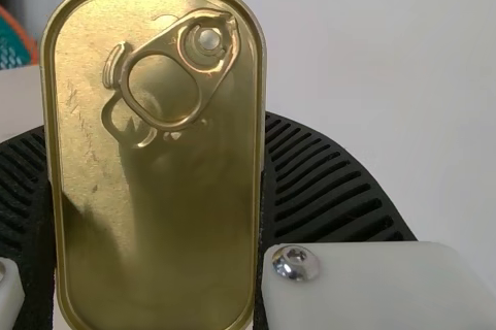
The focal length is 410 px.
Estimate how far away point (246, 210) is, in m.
0.092
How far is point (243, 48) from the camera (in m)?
0.088
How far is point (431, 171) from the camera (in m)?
0.320
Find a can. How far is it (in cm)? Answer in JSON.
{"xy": [153, 66], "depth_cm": 8.8}
